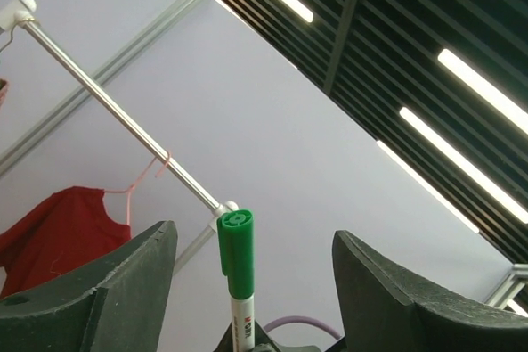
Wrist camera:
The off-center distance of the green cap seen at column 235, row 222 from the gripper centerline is 0.6 cm to the left.
